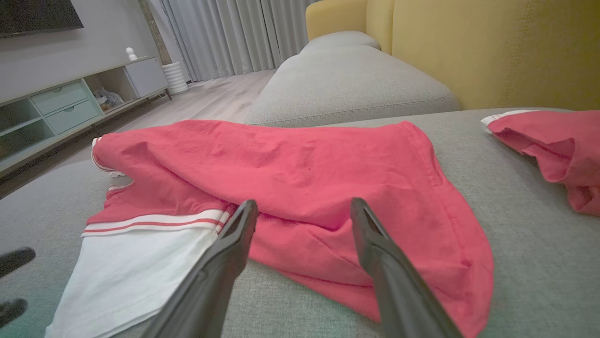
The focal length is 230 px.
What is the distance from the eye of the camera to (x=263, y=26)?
3.056m

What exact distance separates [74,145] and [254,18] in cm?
254.3

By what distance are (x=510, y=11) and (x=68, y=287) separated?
73.2 cm

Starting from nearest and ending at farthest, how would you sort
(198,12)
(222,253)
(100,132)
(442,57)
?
(222,253)
(442,57)
(100,132)
(198,12)

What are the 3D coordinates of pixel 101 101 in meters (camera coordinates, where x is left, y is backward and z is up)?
(1.811, -2.038, 0.787)

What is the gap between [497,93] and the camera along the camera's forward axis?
463 millimetres

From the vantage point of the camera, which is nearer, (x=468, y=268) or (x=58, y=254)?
(x=468, y=268)

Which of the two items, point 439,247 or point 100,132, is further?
point 100,132

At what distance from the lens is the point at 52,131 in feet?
5.135

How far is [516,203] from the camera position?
181 mm

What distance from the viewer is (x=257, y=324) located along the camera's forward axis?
142 mm

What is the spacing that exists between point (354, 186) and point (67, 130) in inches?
92.25

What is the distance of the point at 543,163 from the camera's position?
6.82 inches

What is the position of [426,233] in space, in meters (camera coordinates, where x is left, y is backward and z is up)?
(-0.089, -0.162, -0.032)

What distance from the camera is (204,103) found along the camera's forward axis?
230.7 centimetres

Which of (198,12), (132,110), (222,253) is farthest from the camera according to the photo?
(198,12)

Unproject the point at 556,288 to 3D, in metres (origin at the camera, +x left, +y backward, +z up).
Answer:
(-0.151, -0.128, -0.059)

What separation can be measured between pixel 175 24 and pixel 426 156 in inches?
161.42

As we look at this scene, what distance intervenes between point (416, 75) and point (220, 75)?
349.5 centimetres

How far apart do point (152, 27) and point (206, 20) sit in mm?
771

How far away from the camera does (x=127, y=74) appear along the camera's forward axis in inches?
84.41

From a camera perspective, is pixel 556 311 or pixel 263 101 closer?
pixel 556 311

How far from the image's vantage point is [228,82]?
3006 mm
